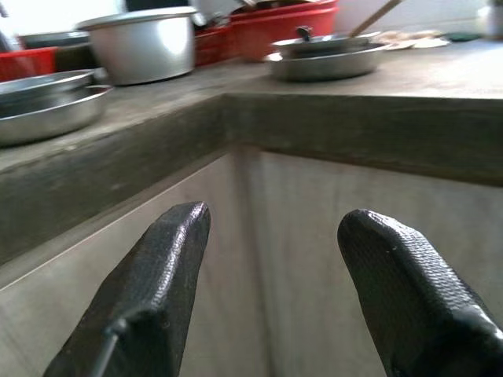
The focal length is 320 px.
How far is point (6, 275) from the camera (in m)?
0.285
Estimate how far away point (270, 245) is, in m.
0.546
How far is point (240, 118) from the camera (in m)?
0.432
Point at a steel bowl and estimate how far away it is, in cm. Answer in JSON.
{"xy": [27, 122], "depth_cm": 30.1}
